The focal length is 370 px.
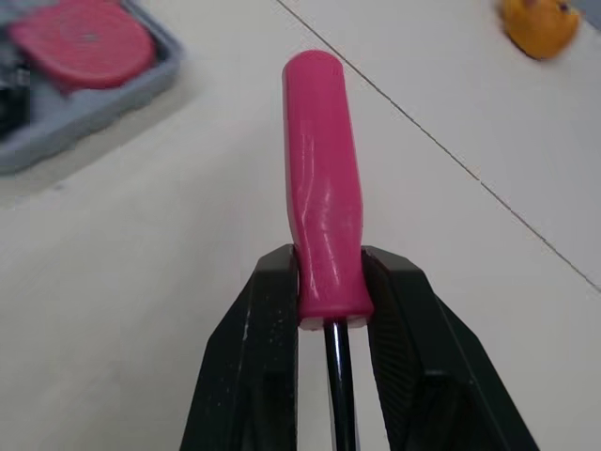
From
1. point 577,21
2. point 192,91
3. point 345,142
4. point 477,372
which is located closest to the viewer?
point 477,372

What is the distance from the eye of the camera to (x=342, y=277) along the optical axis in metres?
0.088

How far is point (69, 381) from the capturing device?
0.472 ft

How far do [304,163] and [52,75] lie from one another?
0.152 metres

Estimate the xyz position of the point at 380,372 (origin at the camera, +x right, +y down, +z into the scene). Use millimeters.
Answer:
(17, 31, 79)

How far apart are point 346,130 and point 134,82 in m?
0.134

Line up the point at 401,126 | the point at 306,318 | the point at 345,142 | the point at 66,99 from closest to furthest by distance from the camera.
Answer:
1. the point at 306,318
2. the point at 345,142
3. the point at 66,99
4. the point at 401,126

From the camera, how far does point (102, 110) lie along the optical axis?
0.179 metres

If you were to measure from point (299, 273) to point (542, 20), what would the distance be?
0.423m

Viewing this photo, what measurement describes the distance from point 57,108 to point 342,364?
7.13 inches

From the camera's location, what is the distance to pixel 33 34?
0.175 metres

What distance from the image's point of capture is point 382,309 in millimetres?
78

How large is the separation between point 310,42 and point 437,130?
0.380 feet

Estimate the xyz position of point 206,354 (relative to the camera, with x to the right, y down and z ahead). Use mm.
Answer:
(-16, 21, 62)

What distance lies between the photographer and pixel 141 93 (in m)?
0.192

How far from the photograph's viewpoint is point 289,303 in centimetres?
7.0

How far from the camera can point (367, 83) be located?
0.275 metres

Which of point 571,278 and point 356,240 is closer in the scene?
point 356,240

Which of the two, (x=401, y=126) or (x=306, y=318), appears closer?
(x=306, y=318)

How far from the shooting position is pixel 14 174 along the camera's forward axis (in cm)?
16.5

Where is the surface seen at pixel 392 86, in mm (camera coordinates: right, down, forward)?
(70, -109, 284)

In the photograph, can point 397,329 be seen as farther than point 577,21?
No

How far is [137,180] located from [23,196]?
0.157 ft
